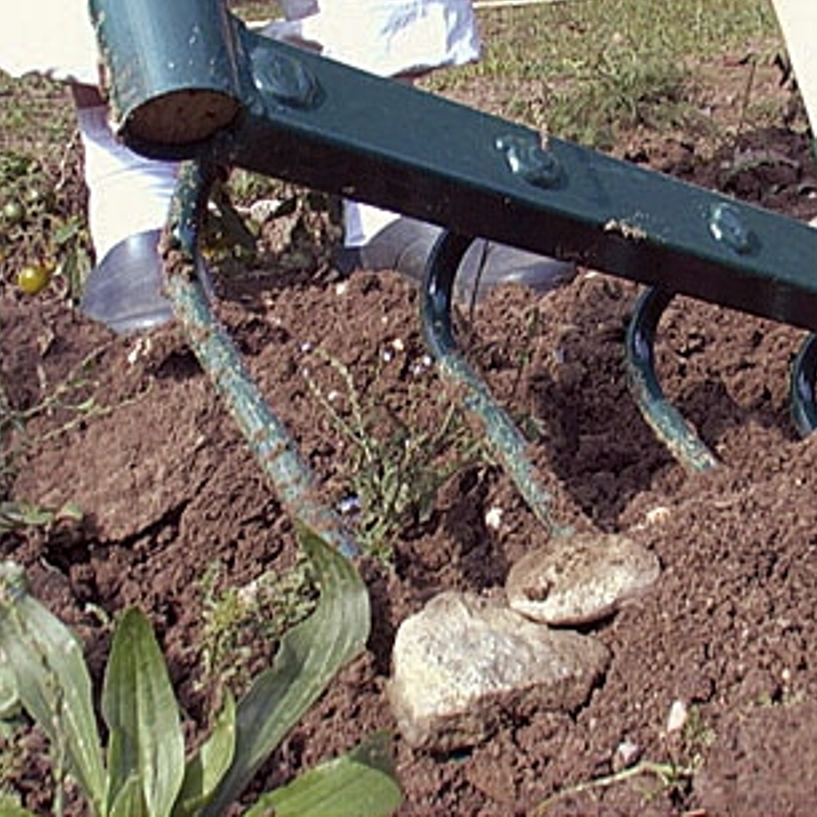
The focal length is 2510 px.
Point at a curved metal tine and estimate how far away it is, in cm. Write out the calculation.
Location: (233, 367)
Endpoints: (185, 164), (345, 554)
Apparent size = sqrt((345 - 185)^2 + (554 - 164)^2) = 422 px
True size ≈ 17.0 cm
Distance = focal length * true size / apparent size = 2510 * 17.0 / 422 = 101.1 cm
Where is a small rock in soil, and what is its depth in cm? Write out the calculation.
Location: (481, 671)
Endpoints: (391, 682), (607, 655)
Apparent size = sqrt((607 - 391)^2 + (682 - 655)^2) = 218 px
True size ≈ 8.2 cm
Distance = focal length * true size / apparent size = 2510 * 8.2 / 218 = 94.4 cm
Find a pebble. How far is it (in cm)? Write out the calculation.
Location: (580, 578)
Endpoints: (505, 594), (655, 562)
Apparent size = sqrt((655 - 505)^2 + (594 - 562)^2) = 153 px
True size ≈ 6.0 cm
Distance = focal length * true size / apparent size = 2510 * 6.0 / 153 = 98.4 cm
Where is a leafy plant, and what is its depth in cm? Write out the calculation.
Location: (393, 447)
Endpoints: (383, 351), (391, 559)
Apparent size = sqrt((391 - 383)^2 + (559 - 351)^2) = 208 px
True size ≈ 9.1 cm
Distance = focal length * true size / apparent size = 2510 * 9.1 / 208 = 109.8 cm
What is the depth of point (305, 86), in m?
1.003
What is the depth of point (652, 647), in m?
0.963
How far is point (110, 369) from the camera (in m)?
1.255
